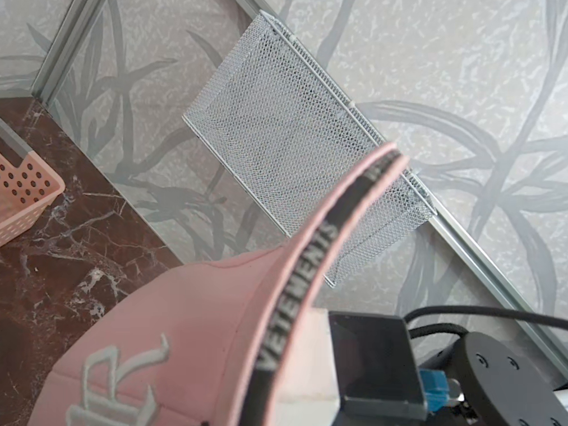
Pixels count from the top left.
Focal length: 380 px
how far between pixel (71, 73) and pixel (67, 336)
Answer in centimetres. Around 50.7 centimetres.
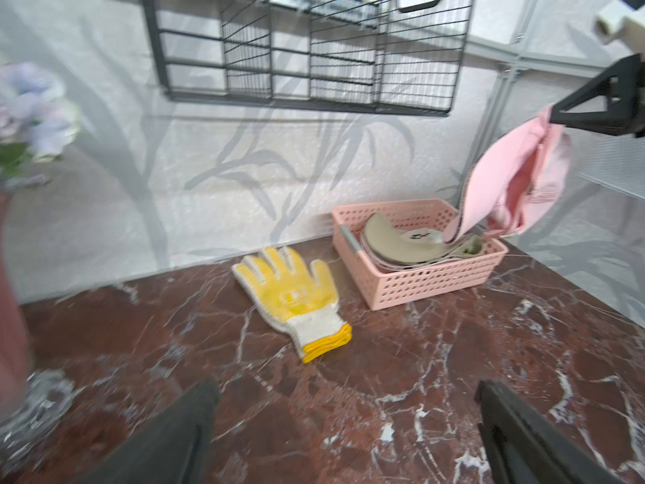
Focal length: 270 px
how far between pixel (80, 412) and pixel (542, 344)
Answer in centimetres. Around 63.1 centimetres.
